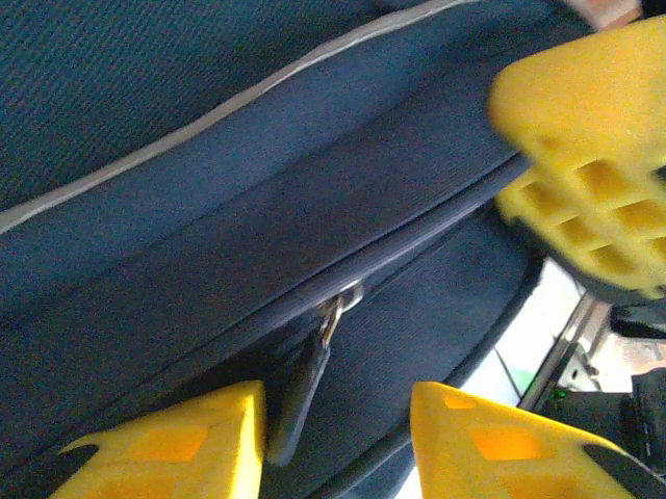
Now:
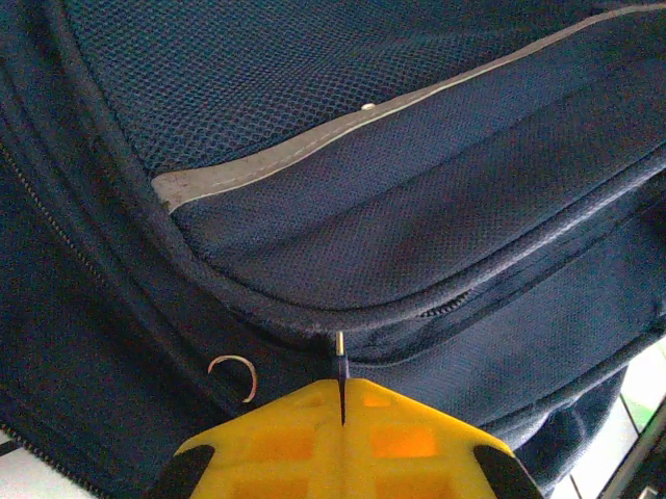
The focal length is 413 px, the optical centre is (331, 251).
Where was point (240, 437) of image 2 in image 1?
on the gripper
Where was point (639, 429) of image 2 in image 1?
[521, 393]
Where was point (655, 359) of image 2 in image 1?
[537, 325]
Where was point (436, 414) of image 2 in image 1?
on the gripper
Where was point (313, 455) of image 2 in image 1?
on the gripper
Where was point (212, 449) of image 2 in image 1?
on the gripper
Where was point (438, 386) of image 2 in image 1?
hidden
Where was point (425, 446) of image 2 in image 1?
on the gripper
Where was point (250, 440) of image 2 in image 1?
on the gripper
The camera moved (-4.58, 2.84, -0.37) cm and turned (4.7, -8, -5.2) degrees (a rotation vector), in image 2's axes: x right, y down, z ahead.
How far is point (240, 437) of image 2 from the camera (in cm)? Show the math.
Match in image 1: it moves with the camera, so can't triangulate
Depth by eye ≈ 6.7 cm
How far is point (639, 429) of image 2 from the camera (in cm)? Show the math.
Match in image 1: (521, 393)
Lens distortion: small
Without the rotation = (521, 393) rotated by (-4.7, 8, 5.2) degrees = (587, 467)
Parallax in x = 587 − 639 = -52 px
Pixels from centre = 587 − 331 = 256 px
Depth = (focal length × move right − pixels from centre × move ahead) / parallax = (413 × (-4.58) − 256 × (-0.37)) / (-52) = (-1891.54 − (-94.72)) / (-52) = -1796.82 / (-52) = 34.6 cm
